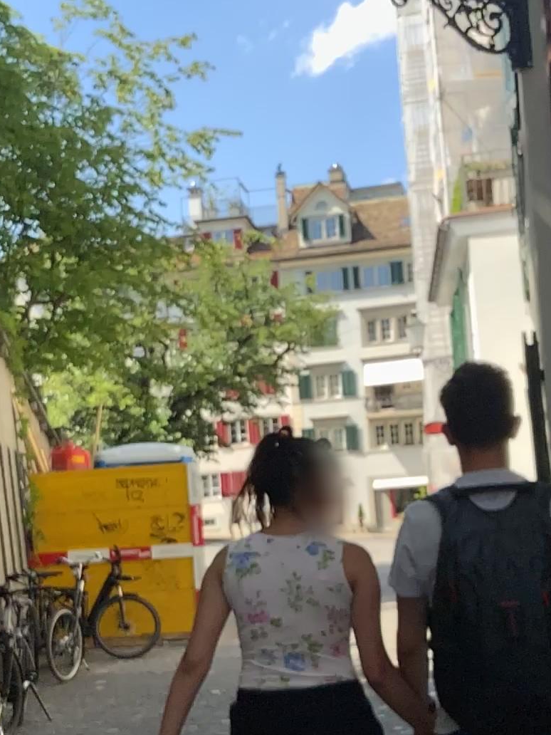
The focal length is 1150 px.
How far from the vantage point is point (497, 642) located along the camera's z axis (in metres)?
2.33

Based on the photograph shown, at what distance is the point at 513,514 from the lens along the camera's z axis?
250 centimetres

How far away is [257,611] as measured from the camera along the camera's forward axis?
2718 mm

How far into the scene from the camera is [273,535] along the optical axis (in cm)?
281

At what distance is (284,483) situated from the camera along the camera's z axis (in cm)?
282

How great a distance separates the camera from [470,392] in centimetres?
271

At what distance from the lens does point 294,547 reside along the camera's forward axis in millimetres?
2774

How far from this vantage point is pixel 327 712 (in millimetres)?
2691
